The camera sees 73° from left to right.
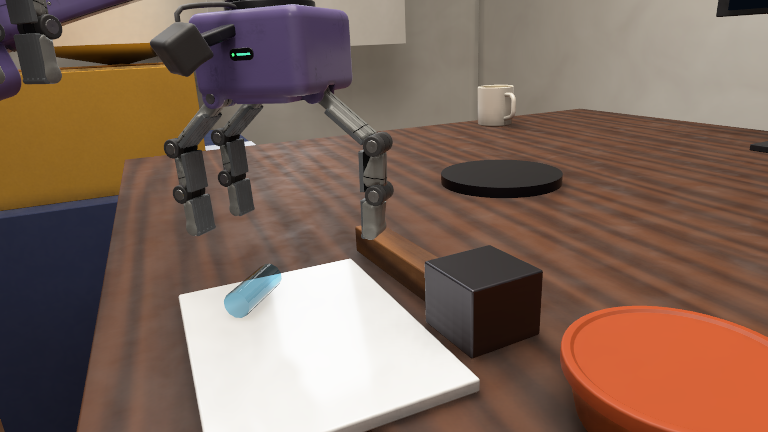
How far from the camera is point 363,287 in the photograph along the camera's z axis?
445 millimetres

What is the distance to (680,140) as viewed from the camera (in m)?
1.04

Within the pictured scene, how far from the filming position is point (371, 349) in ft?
1.16

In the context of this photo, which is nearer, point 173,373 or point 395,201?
point 173,373

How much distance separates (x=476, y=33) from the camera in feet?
10.31

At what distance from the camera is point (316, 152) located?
1.08 meters

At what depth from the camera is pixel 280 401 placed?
305 millimetres

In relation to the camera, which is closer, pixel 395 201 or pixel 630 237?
pixel 630 237

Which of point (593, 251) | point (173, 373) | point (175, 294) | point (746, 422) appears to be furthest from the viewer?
point (593, 251)

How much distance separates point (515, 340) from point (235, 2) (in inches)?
11.82

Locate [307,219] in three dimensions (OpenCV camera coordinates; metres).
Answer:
(-0.097, 0.004, 0.661)

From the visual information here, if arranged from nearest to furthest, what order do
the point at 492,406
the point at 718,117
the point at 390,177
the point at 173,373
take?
the point at 492,406, the point at 173,373, the point at 390,177, the point at 718,117

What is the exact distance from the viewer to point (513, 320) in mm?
362

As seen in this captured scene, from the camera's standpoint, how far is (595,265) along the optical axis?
491 mm

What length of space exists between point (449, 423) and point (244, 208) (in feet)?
0.86

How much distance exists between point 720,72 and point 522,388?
200.1 centimetres

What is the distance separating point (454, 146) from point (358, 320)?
0.74 m

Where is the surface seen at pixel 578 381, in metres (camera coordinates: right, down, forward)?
(0.100, 0.085, 0.267)

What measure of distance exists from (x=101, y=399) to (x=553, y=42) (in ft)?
8.75

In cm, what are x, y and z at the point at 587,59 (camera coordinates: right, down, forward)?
(94.3, -72.5, 241.0)

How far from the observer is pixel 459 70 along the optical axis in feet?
10.38

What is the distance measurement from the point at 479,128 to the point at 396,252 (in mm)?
888
